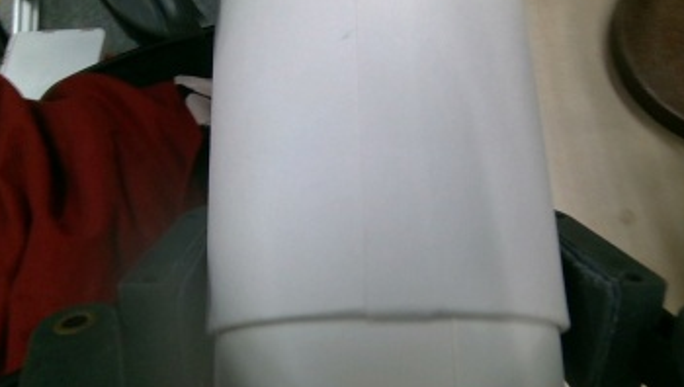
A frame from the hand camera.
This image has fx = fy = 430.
Input: Say which is nearer to the lens: the spot at column 444, row 83 or the spot at column 42, row 274.
(1) the spot at column 42, row 274 (2) the spot at column 444, row 83
Output: (2)
Input: Distance of the spot at column 374, row 102 relative to the spot at column 444, row 83 in m?
Output: 0.012 m
Input: Along the viewing direction, how far away is the spot at column 522, row 210?
(1) 0.066 m (2) 0.014 m (3) 0.030 m
Output: (1)
Input: How far off is the spot at column 374, row 102 from whoever took this picture?
(1) 0.033 m (2) 0.009 m (3) 0.064 m (4) 0.017 m
Output: (3)
Input: the spot at column 196, row 307 further than 0.036 m from cam
(1) Yes (2) No
Output: (1)
Input: Camera distance of the spot at column 428, row 184?
(1) 0.062 m (2) 0.030 m (3) 0.128 m (4) 0.267 m
Output: (1)
